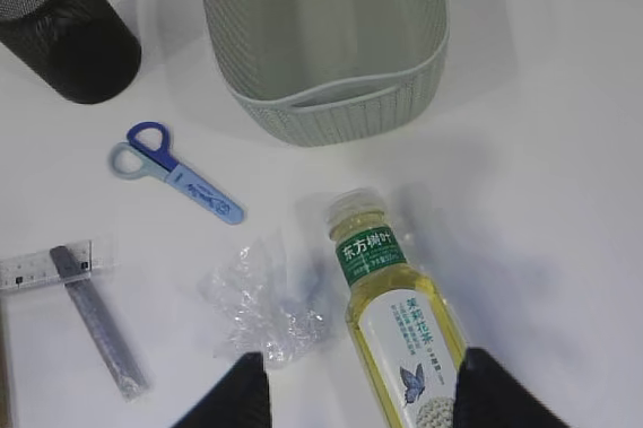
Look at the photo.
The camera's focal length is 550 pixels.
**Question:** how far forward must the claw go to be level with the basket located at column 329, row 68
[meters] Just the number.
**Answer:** 0.36

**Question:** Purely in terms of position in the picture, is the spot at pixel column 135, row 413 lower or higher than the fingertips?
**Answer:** lower

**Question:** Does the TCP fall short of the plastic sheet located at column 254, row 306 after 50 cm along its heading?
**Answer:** no

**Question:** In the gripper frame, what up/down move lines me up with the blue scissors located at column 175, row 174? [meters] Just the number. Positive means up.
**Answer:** -0.05

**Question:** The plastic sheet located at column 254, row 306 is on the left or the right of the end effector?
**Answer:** left

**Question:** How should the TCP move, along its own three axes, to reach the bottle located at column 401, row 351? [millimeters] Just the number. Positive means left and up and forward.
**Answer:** -27, -110, 163

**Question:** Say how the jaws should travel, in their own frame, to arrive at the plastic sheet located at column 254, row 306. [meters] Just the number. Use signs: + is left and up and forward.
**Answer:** 0.07, -0.13, 0.25

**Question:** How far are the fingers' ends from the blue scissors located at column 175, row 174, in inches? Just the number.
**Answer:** 14

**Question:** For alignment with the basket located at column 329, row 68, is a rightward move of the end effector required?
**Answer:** no

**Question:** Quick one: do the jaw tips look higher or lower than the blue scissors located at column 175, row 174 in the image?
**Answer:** lower

